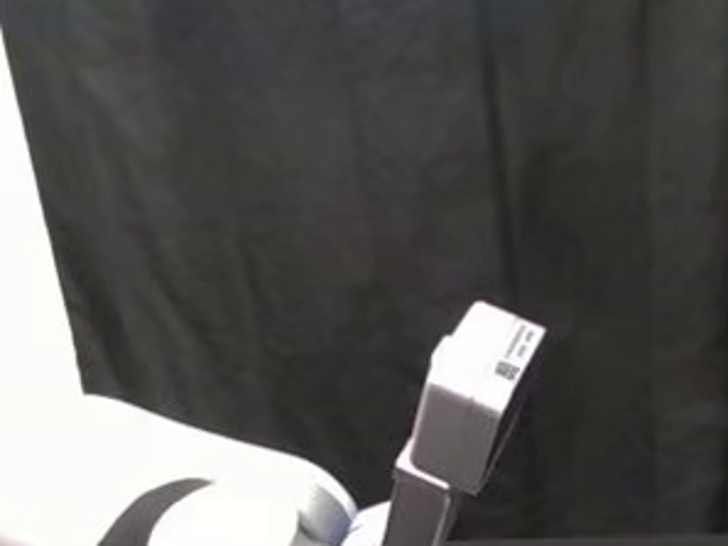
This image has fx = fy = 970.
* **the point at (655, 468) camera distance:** 1099 mm
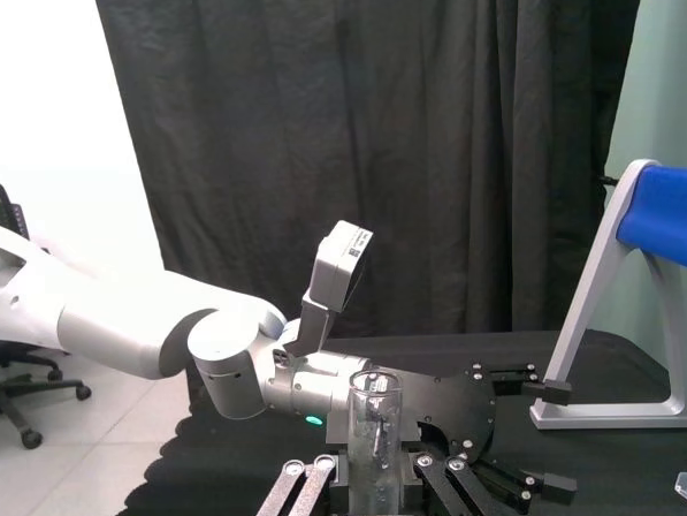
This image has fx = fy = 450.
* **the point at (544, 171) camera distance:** 774 mm
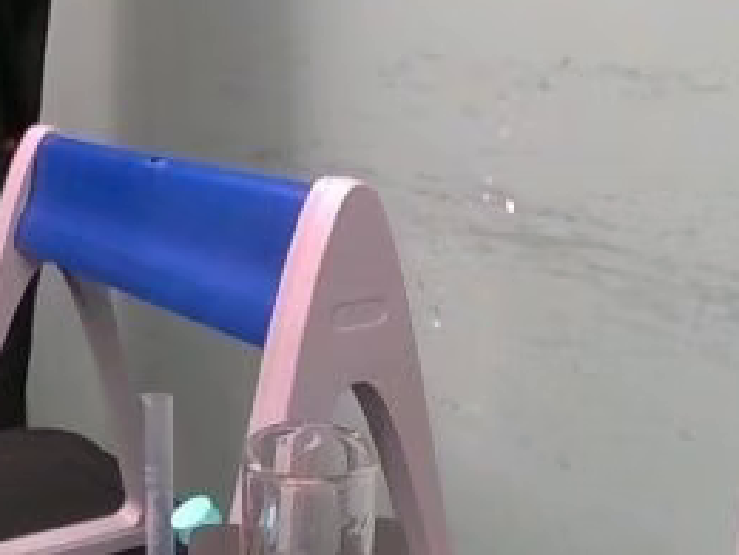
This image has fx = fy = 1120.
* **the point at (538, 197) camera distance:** 861 mm
